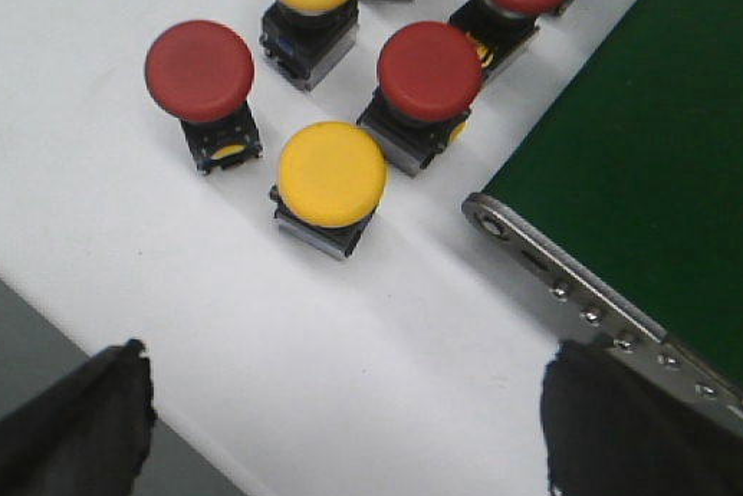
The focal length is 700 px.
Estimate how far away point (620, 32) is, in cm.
27.0
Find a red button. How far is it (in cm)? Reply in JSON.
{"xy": [197, 65], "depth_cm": 24.7}
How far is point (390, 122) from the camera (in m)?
0.28
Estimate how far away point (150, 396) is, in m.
0.12
